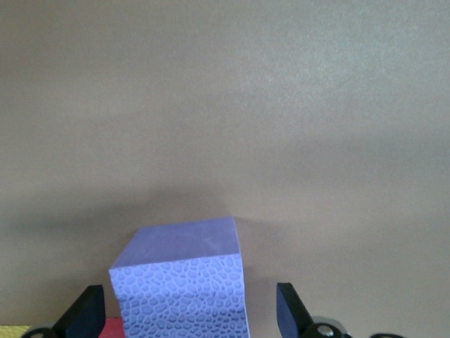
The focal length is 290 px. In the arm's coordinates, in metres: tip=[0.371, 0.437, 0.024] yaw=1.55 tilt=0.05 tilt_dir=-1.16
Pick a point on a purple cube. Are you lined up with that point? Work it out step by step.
Purple cube: pixel (182, 295)
Going straight down, the gripper lands at: (190, 289)
Offset right in the image: about 0.000 m
Offset up in the image: about 0.014 m, ignoring height (the point only appears below the landing spot because of the viewpoint)
Image right, in the arm's axes = (cos(yaw), sin(yaw)) = (cos(1.55), sin(1.55)) = (0.021, 1.000)
Image up, in the arm's axes = (-sin(yaw), cos(yaw)) = (-1.000, 0.021)
Move = offset right * image right + offset up * image up = 0.000 * (0.021, 1.000) + 0.014 * (-1.000, 0.021) = (-0.014, 0.000) m
Target = tip + move = (0.371, 0.437) + (-0.014, 0.000) = (0.357, 0.437) m
Distance to move = sqrt((-0.014)^2 + 0.000^2) = 0.014 m
Lined up (within 0.02 m)? 0.014 < 0.02, so yes
